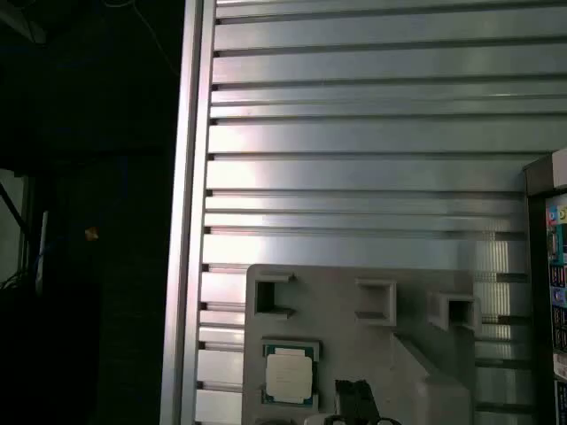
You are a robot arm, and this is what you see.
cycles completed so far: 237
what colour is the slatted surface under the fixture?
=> The slatted surface is silver.
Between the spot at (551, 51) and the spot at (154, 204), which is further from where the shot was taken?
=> The spot at (154, 204)
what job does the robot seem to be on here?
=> handling a CPU at a fixture
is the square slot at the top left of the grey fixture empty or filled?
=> looks empty
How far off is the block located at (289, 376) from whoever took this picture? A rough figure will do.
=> 33cm
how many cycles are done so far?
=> 237 cycles
